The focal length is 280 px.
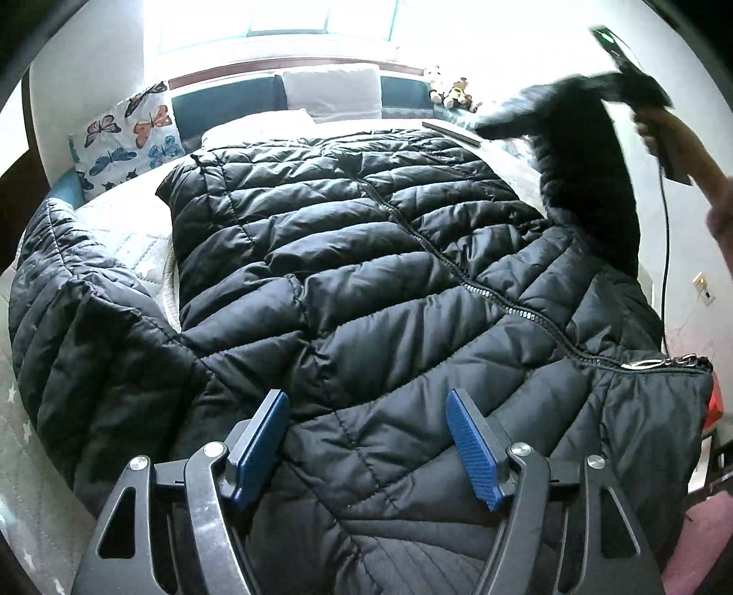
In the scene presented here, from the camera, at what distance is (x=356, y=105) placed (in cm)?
132.8

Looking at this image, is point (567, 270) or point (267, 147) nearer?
point (567, 270)

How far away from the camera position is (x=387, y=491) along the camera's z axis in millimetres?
99

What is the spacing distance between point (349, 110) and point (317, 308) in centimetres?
167.6

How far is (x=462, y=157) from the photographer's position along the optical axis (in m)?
0.336

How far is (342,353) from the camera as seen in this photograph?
0.139m

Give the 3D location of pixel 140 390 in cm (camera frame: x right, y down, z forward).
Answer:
(-10.0, 3.4, 9.1)

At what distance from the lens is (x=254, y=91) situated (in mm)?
1062

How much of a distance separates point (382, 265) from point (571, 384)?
13.8 cm

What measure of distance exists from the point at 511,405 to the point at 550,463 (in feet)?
0.212

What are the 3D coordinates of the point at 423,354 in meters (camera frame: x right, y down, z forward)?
(0.031, 0.022, 0.148)

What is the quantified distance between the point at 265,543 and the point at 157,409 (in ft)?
0.240

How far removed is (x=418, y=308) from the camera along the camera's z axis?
6.45 inches

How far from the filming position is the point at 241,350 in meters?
0.127

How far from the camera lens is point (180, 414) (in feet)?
0.331

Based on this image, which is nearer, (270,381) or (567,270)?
(270,381)

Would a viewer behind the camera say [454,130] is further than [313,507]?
Yes

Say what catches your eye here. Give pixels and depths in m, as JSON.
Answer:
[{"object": "white cushion", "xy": [331, 89], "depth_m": 1.212}, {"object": "large black quilted puffer jacket", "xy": [366, 256], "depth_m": 0.185}]
